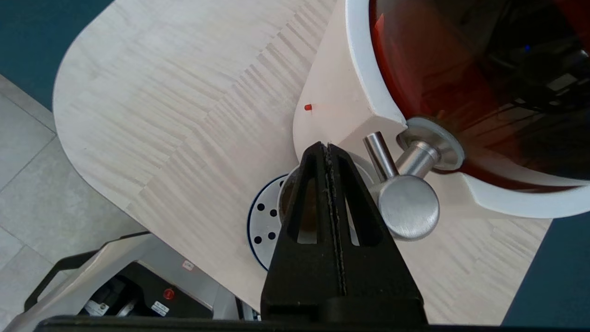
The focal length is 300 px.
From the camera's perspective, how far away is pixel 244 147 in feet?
1.23

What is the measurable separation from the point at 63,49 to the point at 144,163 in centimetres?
52.6

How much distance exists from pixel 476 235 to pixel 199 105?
0.40 meters

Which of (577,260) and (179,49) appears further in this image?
(577,260)

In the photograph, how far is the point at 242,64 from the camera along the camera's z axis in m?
0.39

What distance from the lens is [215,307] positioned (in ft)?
2.69

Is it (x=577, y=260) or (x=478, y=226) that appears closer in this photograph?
(x=478, y=226)

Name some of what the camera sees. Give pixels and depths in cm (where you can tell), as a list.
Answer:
- steel tap (379,149): 10.9 cm
- cup (284,203)

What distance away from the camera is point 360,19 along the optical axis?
154mm

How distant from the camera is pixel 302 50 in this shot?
40.4 cm

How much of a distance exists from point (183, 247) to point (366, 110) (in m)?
0.28

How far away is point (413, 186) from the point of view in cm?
11.3

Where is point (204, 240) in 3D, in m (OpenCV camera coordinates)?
(-0.106, 0.087, 0.352)

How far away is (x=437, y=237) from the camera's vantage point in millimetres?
390

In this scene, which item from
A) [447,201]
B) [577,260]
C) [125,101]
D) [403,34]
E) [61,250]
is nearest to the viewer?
[403,34]

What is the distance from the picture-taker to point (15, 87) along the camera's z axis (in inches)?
43.16

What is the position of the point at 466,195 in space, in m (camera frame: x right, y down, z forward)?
(0.088, 0.015, 0.153)

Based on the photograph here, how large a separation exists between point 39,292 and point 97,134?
2.385 feet
